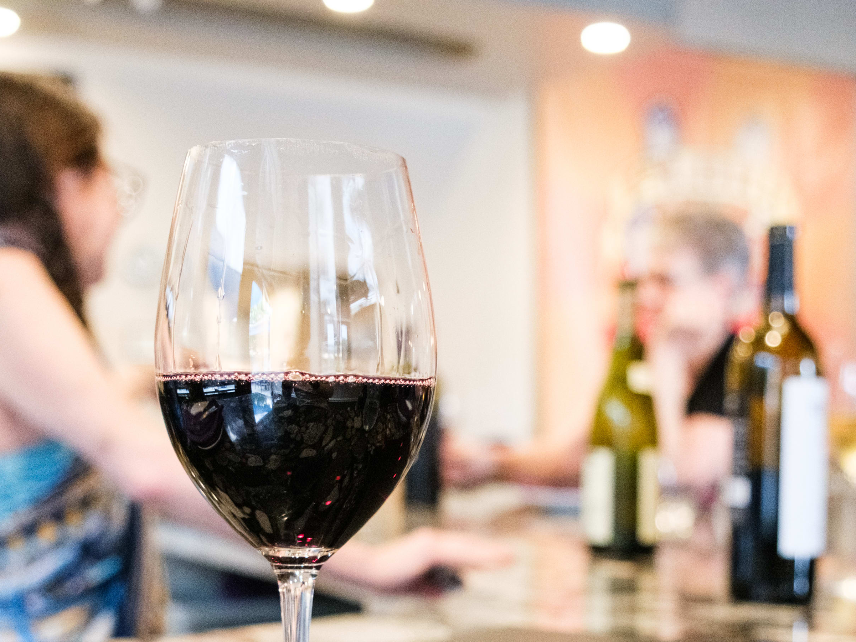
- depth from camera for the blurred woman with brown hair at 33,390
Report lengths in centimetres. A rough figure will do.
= 182
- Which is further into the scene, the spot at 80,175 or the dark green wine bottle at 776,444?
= spot at 80,175
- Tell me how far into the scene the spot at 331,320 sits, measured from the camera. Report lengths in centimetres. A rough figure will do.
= 86
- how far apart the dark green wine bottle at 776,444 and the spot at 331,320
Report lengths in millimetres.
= 687
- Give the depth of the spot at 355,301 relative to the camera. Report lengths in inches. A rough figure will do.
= 34
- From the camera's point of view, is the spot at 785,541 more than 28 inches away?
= Yes
